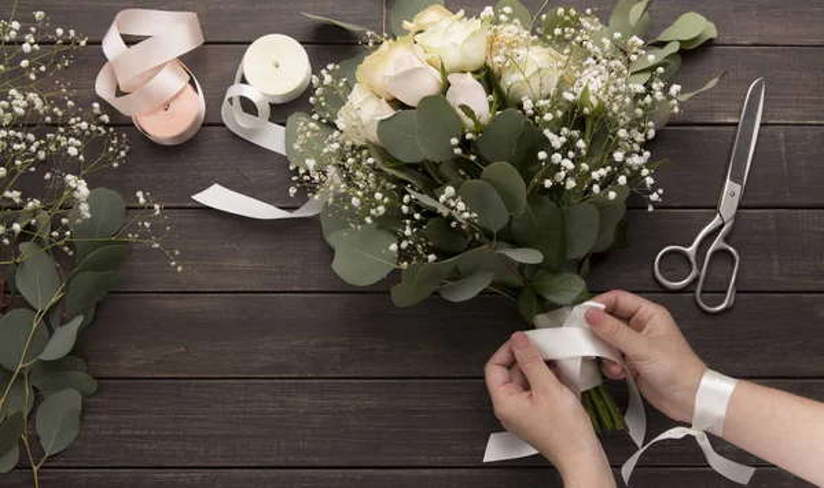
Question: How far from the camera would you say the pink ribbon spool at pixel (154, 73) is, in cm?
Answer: 103.4cm

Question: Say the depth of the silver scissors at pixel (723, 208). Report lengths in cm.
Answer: 102.1cm

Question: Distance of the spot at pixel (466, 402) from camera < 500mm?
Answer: no

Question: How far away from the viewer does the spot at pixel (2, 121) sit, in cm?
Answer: 102.9cm

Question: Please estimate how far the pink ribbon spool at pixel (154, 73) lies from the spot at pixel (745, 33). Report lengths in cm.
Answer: 54.4cm

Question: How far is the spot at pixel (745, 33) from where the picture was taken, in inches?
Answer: 41.6in

